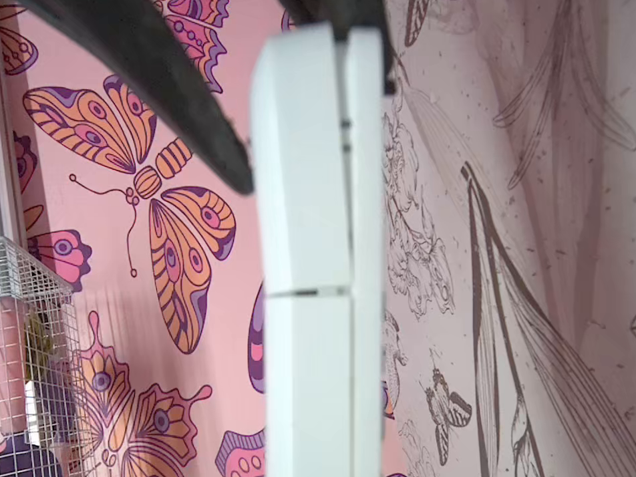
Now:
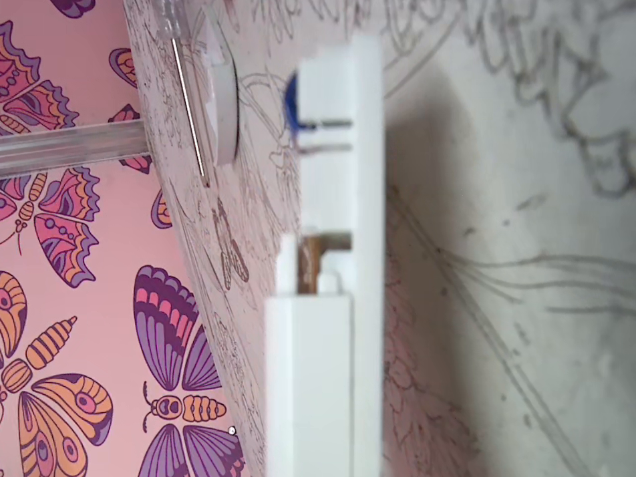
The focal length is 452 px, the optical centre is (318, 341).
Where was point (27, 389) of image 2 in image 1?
[157, 196]
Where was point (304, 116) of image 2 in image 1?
out of view
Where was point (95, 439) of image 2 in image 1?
[219, 253]
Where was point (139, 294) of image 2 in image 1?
hidden
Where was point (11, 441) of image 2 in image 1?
[142, 244]
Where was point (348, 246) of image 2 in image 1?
moved
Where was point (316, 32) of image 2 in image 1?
out of view
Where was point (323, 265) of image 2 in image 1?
moved
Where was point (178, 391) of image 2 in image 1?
hidden
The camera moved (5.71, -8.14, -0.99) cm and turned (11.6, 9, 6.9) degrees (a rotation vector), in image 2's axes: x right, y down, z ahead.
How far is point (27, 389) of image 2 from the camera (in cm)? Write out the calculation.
In image 1: (157, 196)
Lens distortion: small, but non-square pixels can throw off triangulation
Estimated depth: about 55.9 cm
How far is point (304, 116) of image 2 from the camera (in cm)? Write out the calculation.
In image 1: out of view, so can't triangulate
Estimated depth: about 6.2 cm
